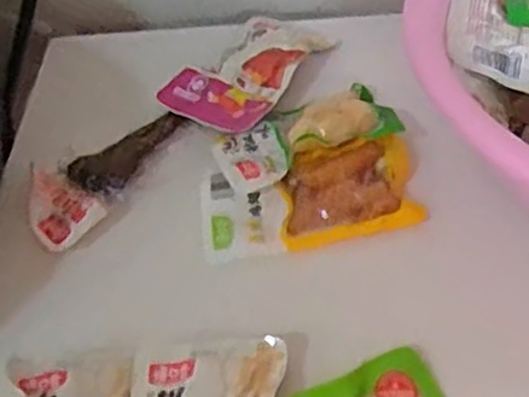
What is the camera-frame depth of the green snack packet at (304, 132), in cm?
52.0
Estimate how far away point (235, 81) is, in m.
0.569
